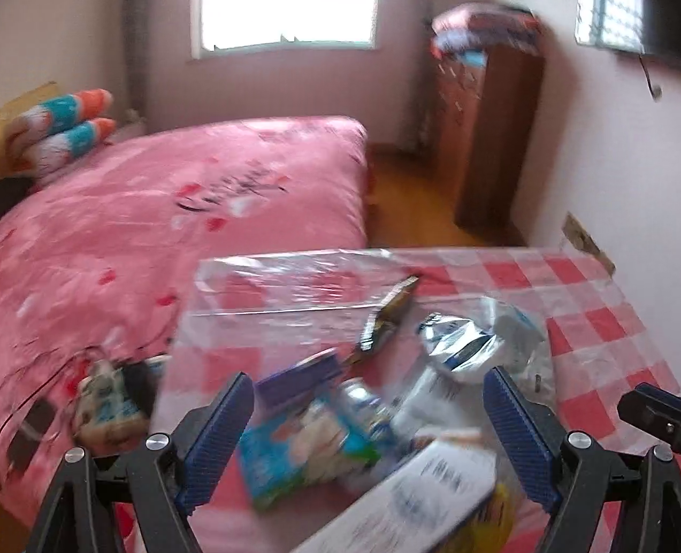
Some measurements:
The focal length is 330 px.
The camera is separated from point (107,151) by 145 cm.
Depth comparison of point (491,148) and point (128,216): the farther is point (491,148).
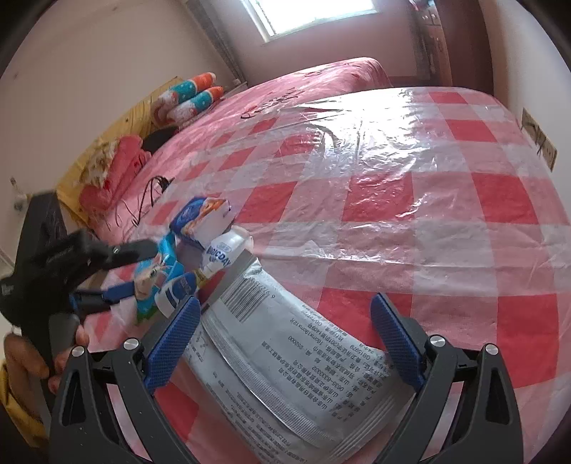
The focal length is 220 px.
The camera is separated from point (330,414) by 8 cm.
Depth comparison of point (180,151) and point (200,167): the farther is point (180,151).
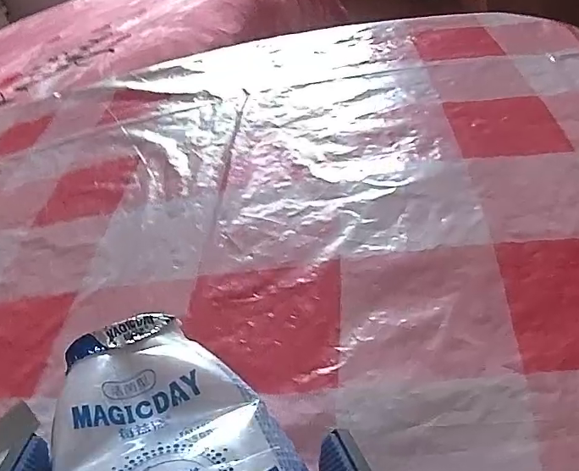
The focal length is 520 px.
The camera is separated from point (240,29) by 89 cm.
Depth comparison of point (414,364) and point (123,405): the farther is point (414,364).
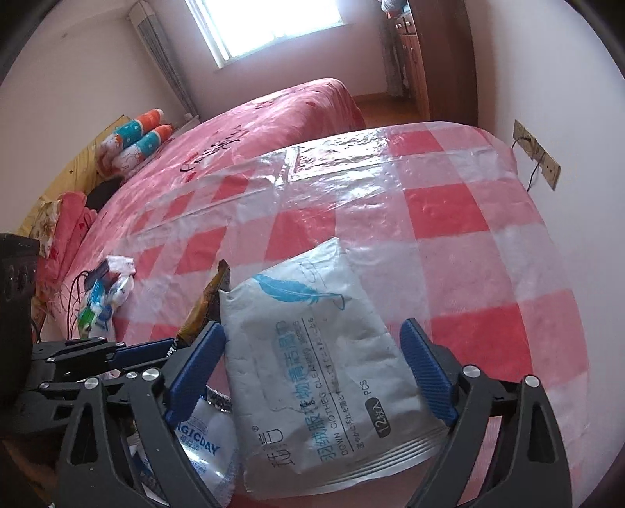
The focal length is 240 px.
The camera is separated from point (308,363) by 10 cm.
Depth comparison of point (395,115) and point (310,166): the farther is point (395,115).
